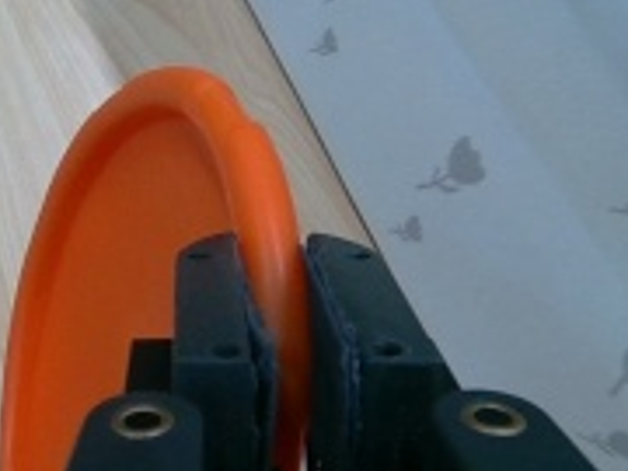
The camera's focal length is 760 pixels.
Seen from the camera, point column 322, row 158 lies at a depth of 0.379 metres.
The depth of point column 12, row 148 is 0.326 metres.
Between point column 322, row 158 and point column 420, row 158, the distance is 0.072 metres.
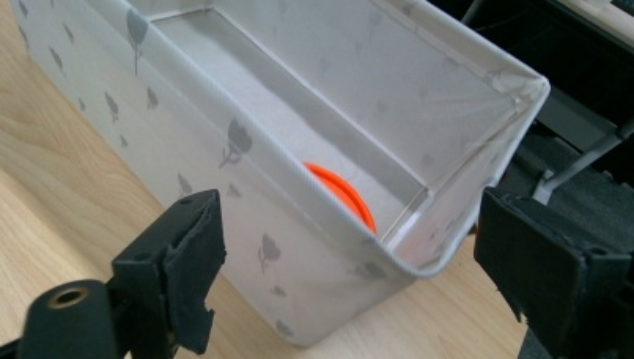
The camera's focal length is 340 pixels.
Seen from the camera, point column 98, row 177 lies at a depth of 0.342 metres.
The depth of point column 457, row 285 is 0.383 metres.
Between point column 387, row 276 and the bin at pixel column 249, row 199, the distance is 0.093 metres.
